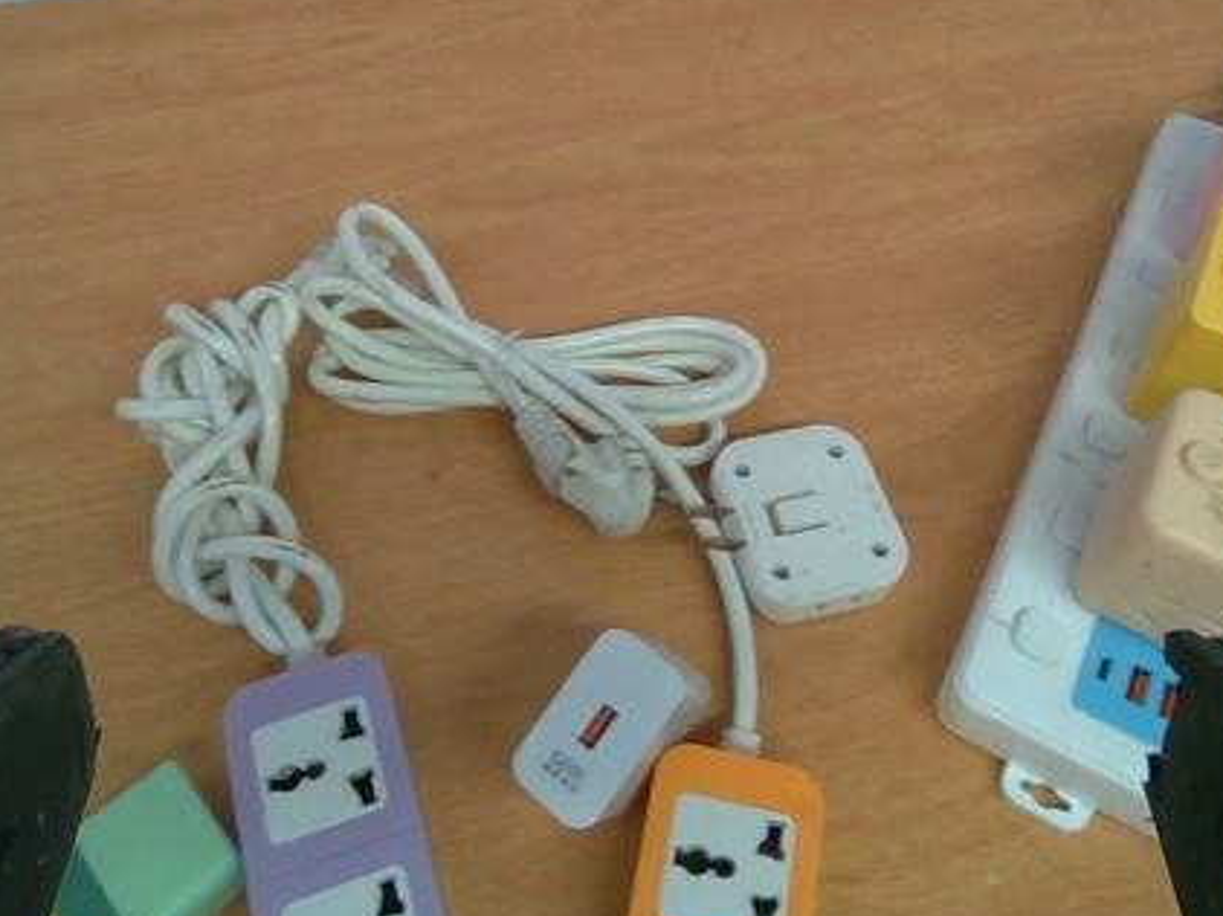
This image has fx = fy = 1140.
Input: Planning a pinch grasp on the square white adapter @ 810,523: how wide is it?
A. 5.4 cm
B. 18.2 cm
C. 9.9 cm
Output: A. 5.4 cm
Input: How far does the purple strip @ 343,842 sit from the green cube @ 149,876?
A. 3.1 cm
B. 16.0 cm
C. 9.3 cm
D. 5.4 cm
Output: D. 5.4 cm
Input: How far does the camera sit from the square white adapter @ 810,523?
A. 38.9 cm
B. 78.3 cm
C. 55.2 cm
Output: A. 38.9 cm
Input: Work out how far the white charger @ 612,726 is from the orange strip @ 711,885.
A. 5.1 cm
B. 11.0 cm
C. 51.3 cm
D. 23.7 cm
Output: A. 5.1 cm
